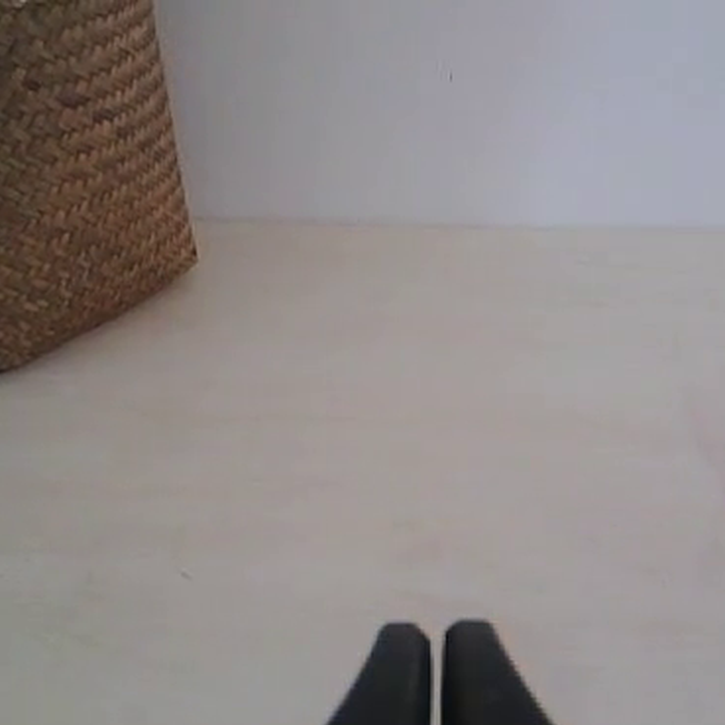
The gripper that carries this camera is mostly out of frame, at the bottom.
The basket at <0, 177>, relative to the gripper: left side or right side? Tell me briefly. Going by the photo, left.
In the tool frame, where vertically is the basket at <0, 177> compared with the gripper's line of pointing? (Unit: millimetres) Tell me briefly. Shift 24 millimetres up to line up.
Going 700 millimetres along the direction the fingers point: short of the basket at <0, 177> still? No
